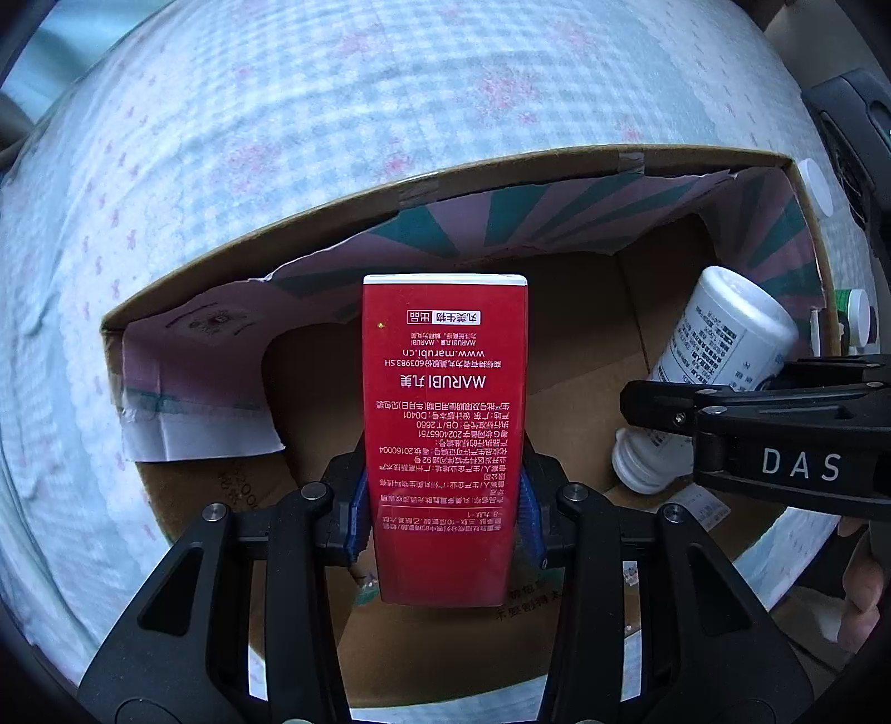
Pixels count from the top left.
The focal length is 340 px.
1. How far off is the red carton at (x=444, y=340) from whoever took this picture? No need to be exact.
8cm
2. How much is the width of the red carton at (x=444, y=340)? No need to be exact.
4cm
